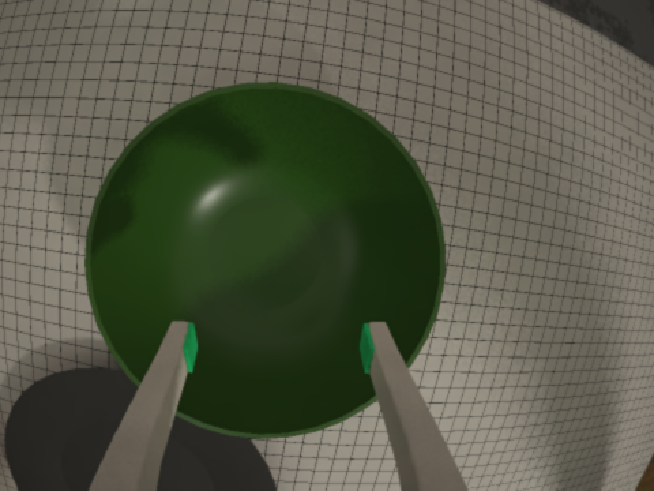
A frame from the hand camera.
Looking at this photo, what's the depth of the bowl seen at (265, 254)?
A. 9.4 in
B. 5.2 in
A. 9.4 in
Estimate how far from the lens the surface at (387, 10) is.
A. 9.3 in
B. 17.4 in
A. 9.3 in
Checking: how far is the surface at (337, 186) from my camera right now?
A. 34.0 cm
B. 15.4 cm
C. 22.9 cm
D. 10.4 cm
C. 22.9 cm
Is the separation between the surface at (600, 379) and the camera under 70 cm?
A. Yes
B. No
A. Yes
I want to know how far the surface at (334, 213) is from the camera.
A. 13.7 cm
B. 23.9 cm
B. 23.9 cm
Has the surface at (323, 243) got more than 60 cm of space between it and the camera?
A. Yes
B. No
B. No
